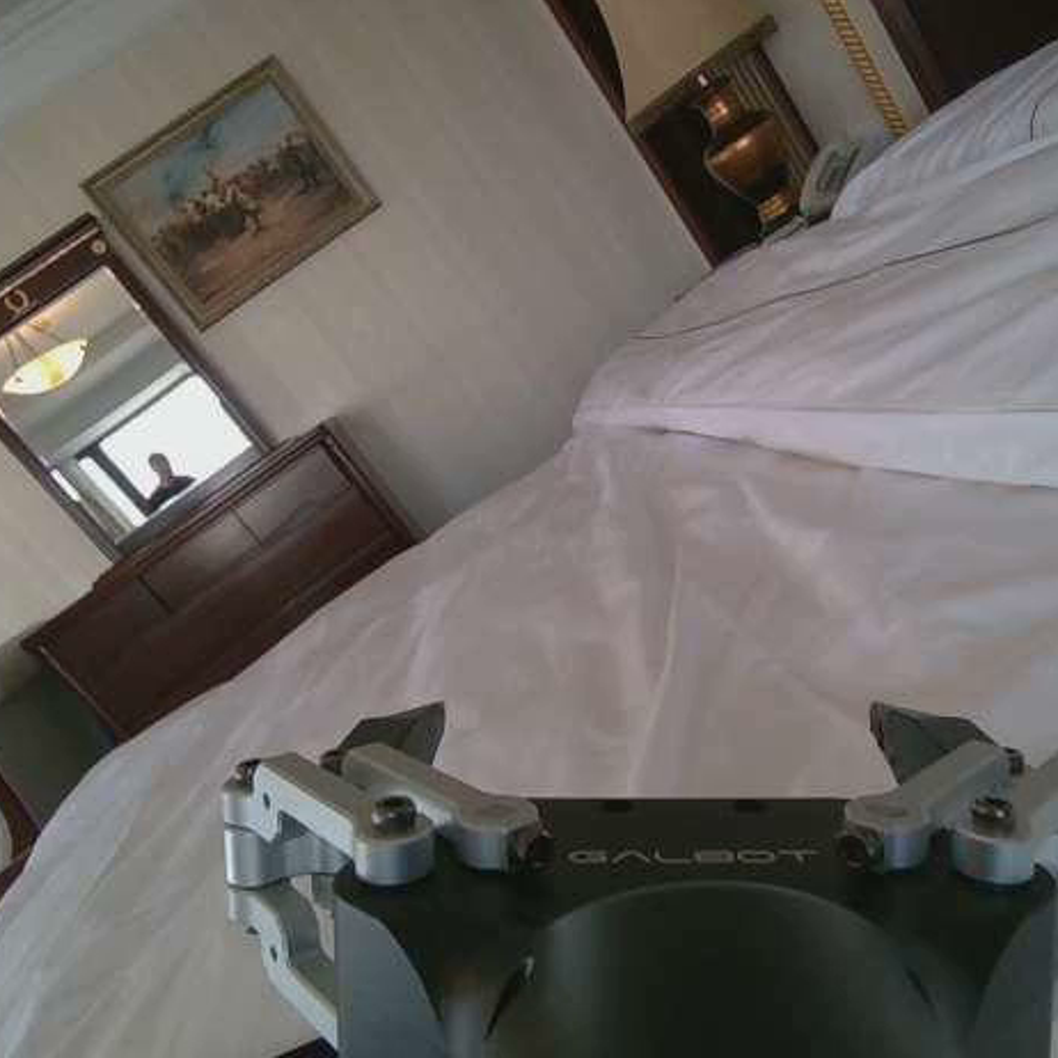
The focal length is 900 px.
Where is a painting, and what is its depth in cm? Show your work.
Pixel: (243, 186)
Opposite edges: (143, 256), (325, 129)
Apparent size = √((325 − 143)² + (256 − 129)²) = 222 px
Real size ≈ 78.5 cm
Distance = focal length × real size ÷ apparent size = 900 × 78.5 ÷ 222 = 318.2 cm
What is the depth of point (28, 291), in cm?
301.1
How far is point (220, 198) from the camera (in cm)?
316.5
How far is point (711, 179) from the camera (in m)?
3.435
